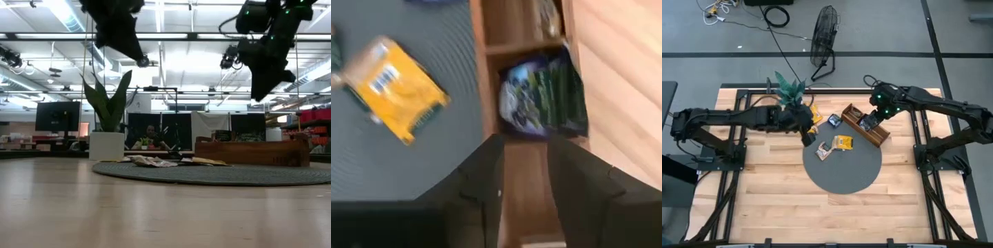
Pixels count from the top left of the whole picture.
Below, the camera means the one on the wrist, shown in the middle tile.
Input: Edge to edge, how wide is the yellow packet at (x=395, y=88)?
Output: 7 centimeters
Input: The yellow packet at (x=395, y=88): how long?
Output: 9 centimeters
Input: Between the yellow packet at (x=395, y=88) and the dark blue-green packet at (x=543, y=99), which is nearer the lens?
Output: The dark blue-green packet
